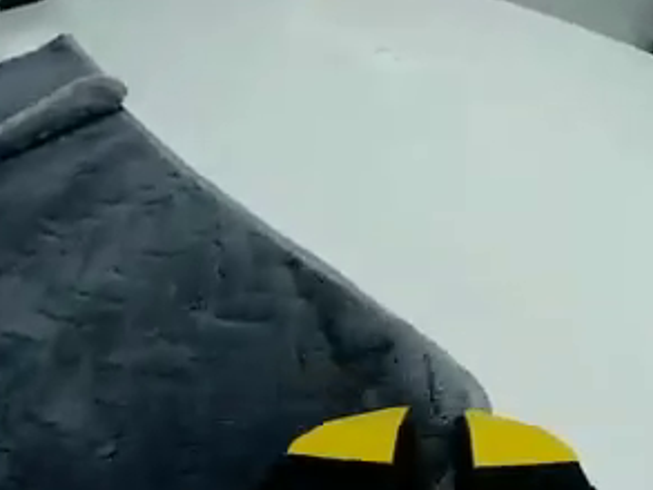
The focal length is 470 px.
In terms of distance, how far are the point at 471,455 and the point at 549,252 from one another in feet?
0.511

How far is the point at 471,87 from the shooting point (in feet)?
1.246

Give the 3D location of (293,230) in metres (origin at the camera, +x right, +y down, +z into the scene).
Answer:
(-0.015, -0.006, 0.214)

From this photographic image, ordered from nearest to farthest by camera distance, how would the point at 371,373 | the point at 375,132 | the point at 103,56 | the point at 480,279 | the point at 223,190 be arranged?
the point at 371,373
the point at 480,279
the point at 223,190
the point at 375,132
the point at 103,56

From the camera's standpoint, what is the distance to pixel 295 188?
24.1 cm

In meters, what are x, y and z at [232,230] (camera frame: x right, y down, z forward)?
(-0.041, -0.006, 0.204)

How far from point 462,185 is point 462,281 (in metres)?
0.079

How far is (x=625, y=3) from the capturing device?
188.2 centimetres

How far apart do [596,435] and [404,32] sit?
50.2cm

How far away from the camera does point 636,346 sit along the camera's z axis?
0.163 meters

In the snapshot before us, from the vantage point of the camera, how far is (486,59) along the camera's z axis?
45.9 centimetres

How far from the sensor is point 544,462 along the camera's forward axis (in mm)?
76

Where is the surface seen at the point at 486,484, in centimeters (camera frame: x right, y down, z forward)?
(2.6, 4.4, 7.3)

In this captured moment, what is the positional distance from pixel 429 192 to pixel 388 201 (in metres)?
0.026

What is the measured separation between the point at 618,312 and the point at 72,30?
0.611 m

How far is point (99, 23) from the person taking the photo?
49.6 cm

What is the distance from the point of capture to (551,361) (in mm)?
159

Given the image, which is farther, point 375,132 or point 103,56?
point 103,56

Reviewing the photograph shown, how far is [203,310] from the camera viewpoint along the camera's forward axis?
16.9cm

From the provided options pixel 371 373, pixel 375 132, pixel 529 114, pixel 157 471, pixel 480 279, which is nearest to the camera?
pixel 157 471

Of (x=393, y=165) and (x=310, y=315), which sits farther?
(x=393, y=165)

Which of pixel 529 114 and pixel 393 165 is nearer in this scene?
pixel 393 165

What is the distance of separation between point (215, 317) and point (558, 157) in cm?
25.0
